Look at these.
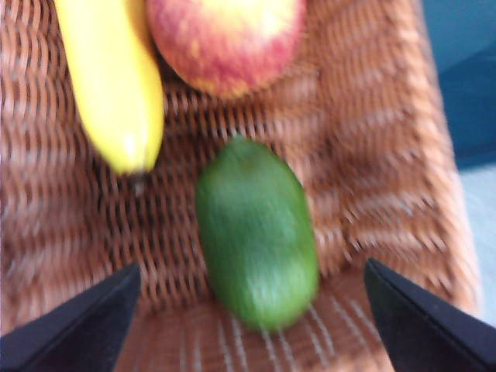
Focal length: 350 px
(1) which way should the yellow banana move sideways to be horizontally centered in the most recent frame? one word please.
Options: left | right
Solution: right
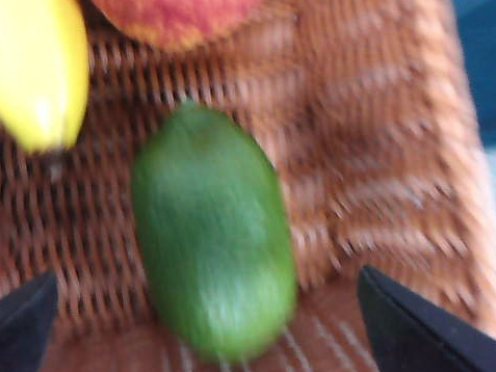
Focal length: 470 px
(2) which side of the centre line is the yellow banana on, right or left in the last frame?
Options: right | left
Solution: left
